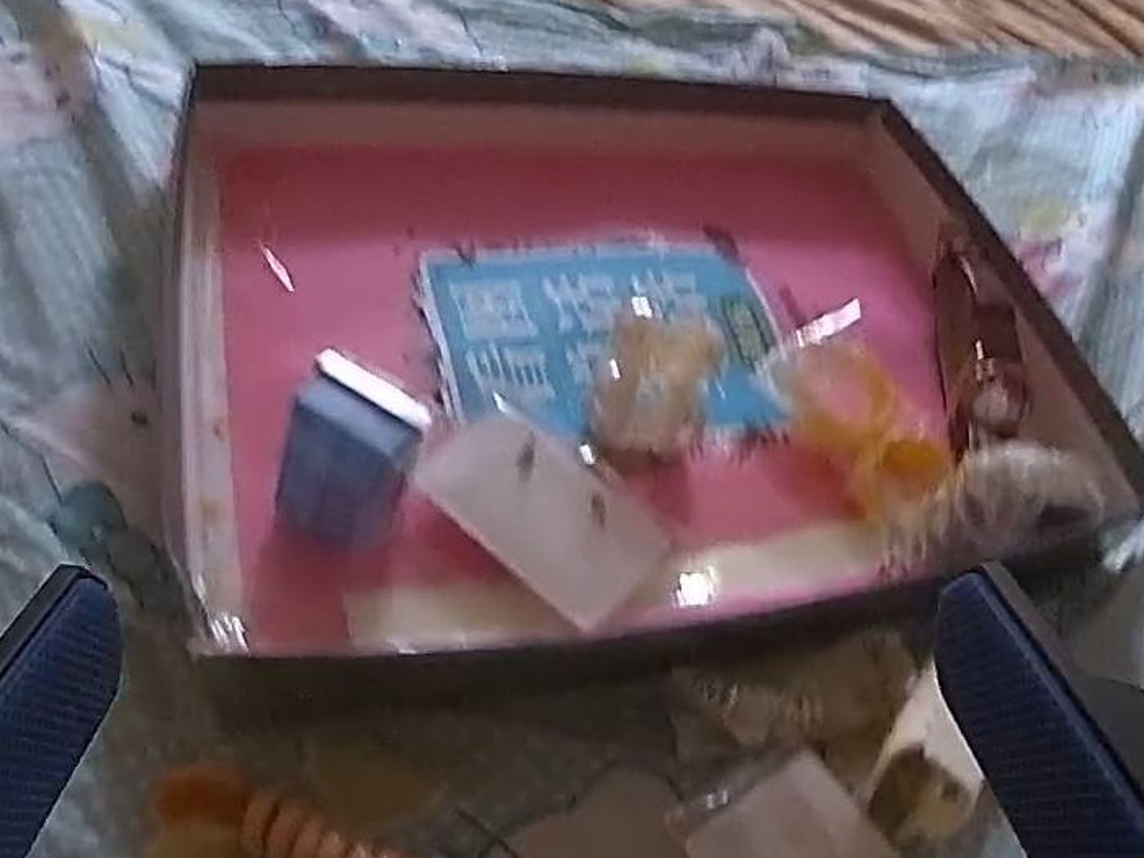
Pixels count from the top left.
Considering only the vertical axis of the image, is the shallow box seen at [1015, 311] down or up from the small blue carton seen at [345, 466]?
up
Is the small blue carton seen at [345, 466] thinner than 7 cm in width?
yes
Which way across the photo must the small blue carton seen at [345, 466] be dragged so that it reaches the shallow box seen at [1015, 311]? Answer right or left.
right
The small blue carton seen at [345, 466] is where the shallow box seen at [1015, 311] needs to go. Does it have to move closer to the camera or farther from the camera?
closer
